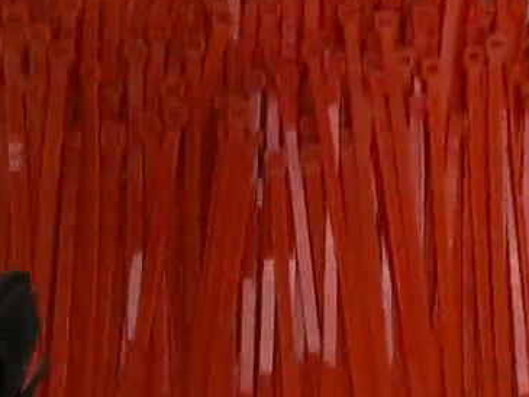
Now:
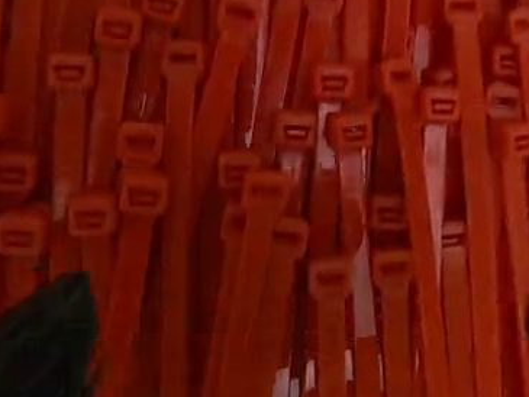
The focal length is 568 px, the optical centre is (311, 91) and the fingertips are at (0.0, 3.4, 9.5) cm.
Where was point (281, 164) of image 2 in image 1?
[248, 98]
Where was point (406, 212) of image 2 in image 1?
[317, 123]
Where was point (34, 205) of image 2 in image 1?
[119, 119]
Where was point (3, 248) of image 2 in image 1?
[105, 140]
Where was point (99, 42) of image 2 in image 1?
[150, 36]
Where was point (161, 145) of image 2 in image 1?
[184, 89]
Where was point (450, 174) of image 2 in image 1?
[342, 104]
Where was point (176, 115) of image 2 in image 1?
[191, 74]
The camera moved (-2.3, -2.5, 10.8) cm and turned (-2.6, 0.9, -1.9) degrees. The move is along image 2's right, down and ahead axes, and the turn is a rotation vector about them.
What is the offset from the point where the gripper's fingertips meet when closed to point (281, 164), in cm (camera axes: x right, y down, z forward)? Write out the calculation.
In image 1: (248, 98)
Lens distortion: small
Corrected for the turn = (248, 98) rotated by (2.6, -0.9, 1.9) degrees = (239, 70)
Shift in y = 70 - 164 = -94 px
Pixels from centre = 70 - 91 = -21 px
Depth = (focal length · move down - pixels from centre · move ahead) / shift = (568 · (-2.5) - (-21) · 10.8) / (-94) = (-1420 - (-226.8)) / (-94) = -1193.2 / (-94) = 12.7 cm
Right of the camera = (x - centre x) · depth / focal length = (281 - 311) · 12.7 / 568 = -0.7 cm
Down from the camera = (y - centre y) · depth / focal length = (164 - 91) · 12.7 / 568 = 1.6 cm
Offset = (right, down, depth) - fingertips = (-0.7, 1.6, 12.7) - (0.0, 3.4, 9.5) = (-0.7, -1.8, 3.2) cm
Between the fingers? no
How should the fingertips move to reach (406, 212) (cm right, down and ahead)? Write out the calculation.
In image 1: (317, 123)
Lens distortion: small
Corrected for the turn = (317, 123) rotated by (2.6, -0.9, 1.9) degrees = (307, 97)
Shift in y = 97 - 212 = -115 px
Pixels from centre = 97 - 91 = 6 px
Depth = (focal length · move down - pixels from centre · move ahead) / shift = (568 · (-2.5) - 6 · 10.8) / (-115) = (-1420 - 64.8) / (-115) = -1484.8 / (-115) = 12.9 cm
Right of the camera = (x - centre x) · depth / focal length = (406 - 311) · 12.9 / 568 = 2.2 cm
Down from the camera = (y - centre y) · depth / focal length = (212 - 91) · 12.9 / 568 = 2.7 cm
Offset = (right, down, depth) - fingertips = (2.2, 2.7, 12.9) - (0.0, 3.4, 9.5) = (2.2, -0.7, 3.4) cm
Between the fingers? no
